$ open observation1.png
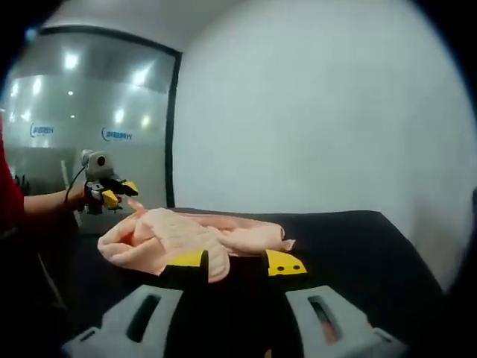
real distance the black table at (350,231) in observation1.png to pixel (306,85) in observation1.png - 57.7 cm
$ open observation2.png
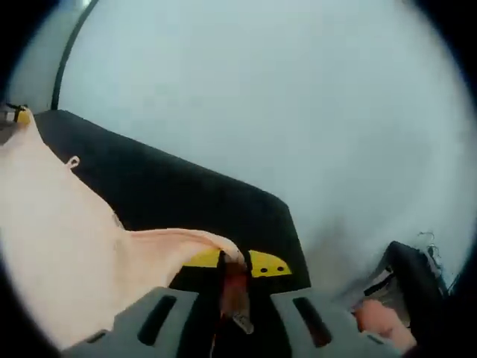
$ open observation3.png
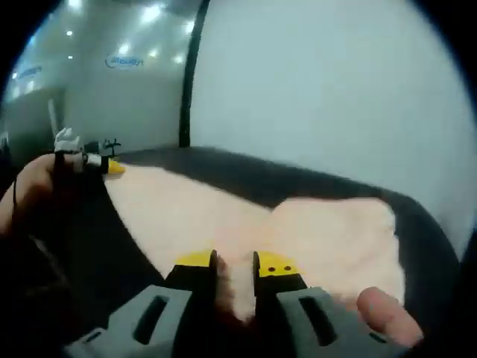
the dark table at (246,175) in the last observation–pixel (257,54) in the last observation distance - 58.5 cm
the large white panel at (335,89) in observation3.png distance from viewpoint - 41.9 cm
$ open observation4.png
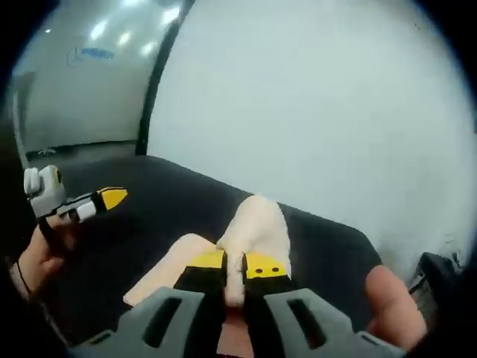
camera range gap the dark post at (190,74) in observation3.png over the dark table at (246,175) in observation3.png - 39.2 cm
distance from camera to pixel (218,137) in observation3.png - 80.3 cm
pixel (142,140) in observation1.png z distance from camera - 98.4 cm
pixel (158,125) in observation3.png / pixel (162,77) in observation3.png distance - 28.6 cm
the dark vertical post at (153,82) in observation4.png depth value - 68.1 cm
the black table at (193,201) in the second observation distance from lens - 25.5 cm
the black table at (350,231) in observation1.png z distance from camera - 27.0 cm
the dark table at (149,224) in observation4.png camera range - 29.0 cm
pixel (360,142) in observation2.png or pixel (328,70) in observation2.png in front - Pixel (328,70) in observation2.png
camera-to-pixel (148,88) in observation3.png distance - 66.0 cm
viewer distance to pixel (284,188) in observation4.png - 62.3 cm
